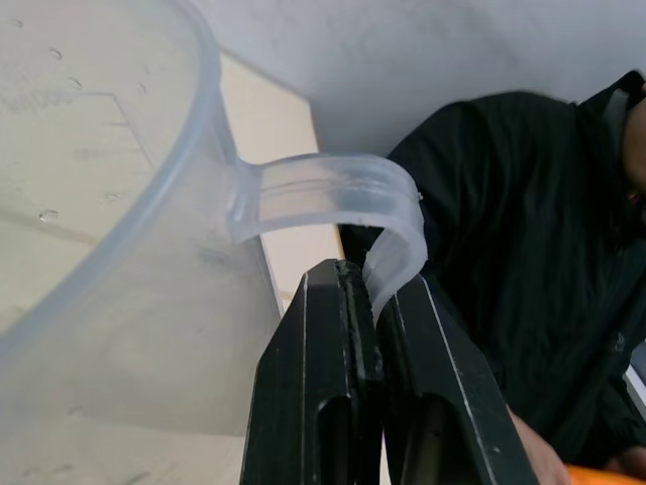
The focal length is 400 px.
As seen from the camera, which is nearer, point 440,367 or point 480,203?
point 440,367

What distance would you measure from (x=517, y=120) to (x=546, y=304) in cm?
26.0

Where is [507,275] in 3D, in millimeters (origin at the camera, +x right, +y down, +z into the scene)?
(257, 50, 550)

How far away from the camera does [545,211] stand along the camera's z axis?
0.534 metres

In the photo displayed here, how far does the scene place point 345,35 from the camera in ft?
1.861

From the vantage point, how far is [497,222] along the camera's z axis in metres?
0.540

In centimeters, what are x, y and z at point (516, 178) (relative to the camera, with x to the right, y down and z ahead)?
(26.0, -8.2, 53.0)

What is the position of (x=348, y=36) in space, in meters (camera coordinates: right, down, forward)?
(0.037, -0.294, 0.570)

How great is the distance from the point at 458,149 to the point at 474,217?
9.6 centimetres

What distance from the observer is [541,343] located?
573mm

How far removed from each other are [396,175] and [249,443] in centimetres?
4.7

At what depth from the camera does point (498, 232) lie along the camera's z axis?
55.4 cm

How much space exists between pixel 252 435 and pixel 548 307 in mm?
605

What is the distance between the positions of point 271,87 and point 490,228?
0.351m

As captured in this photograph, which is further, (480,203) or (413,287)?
(480,203)

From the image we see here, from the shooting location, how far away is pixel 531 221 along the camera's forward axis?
1.747ft

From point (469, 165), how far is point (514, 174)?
0.062 m

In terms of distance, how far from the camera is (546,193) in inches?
20.95

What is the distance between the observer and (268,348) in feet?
0.202

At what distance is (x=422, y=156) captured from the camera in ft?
1.714
